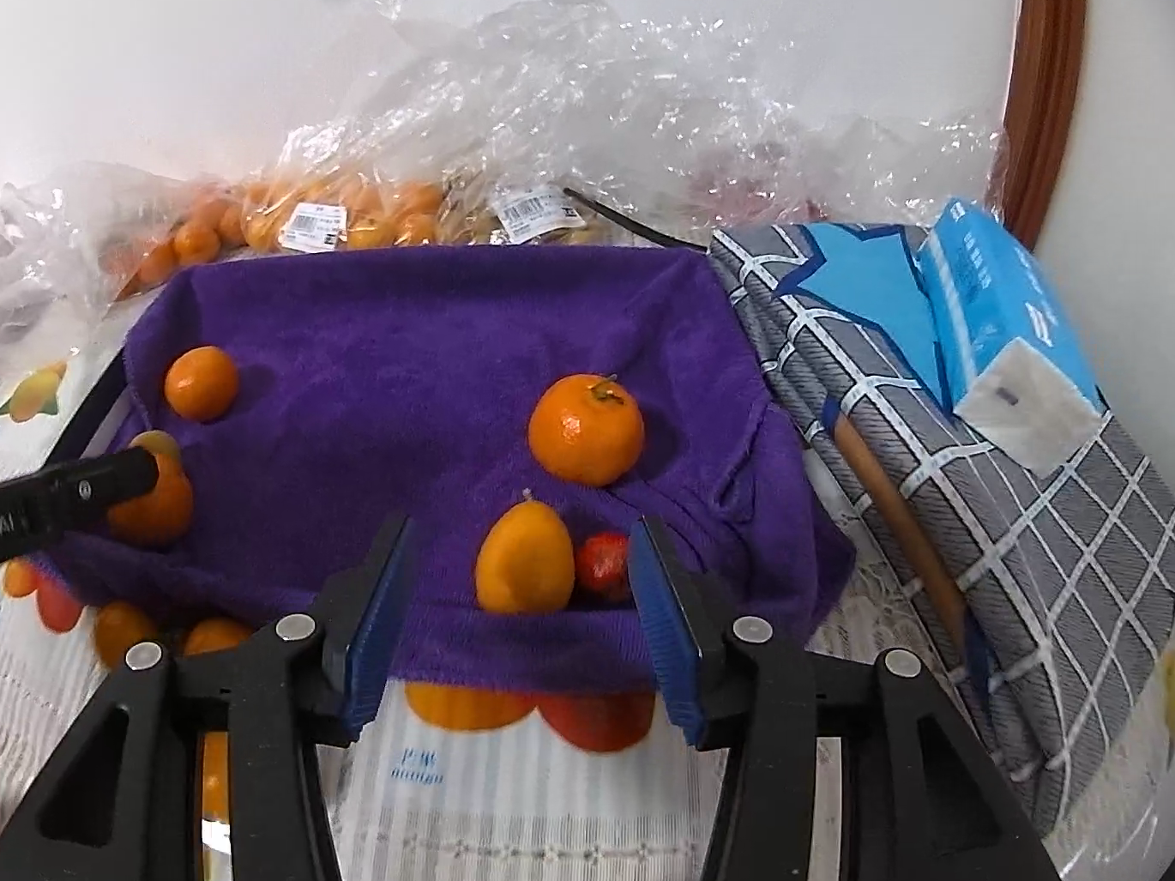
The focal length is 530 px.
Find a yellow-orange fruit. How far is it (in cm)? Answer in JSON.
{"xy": [525, 558], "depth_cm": 15.6}
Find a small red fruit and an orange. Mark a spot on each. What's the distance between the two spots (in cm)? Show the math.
Small red fruit: at (602, 564), depth: about 16.1 cm
Orange: at (159, 500), depth: about 16.9 cm
Offset across the image: about 16.9 cm
Depth offset = 16.9 - 16.1 = 0.8 cm
Total distance = sqrt(offset across the image^2 + depth offset^2) = sqrt(16.9^2 + 0.8^2) = 16.9 cm
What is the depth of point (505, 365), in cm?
25.6
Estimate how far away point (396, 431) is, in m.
0.230
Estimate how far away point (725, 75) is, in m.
0.312
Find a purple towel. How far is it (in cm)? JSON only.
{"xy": [429, 359], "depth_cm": 26.4}
